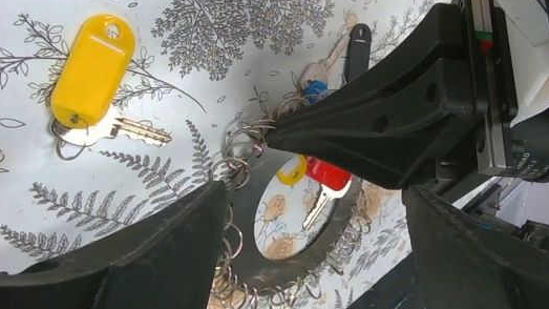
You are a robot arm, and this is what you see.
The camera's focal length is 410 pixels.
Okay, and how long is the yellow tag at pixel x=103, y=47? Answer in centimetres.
4.9 centimetres.
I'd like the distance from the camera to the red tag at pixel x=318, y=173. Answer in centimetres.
29.1 centimetres.
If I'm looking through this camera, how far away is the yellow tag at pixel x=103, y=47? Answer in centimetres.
16.7 centimetres.
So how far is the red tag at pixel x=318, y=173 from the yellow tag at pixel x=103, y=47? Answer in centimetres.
16.3 centimetres.
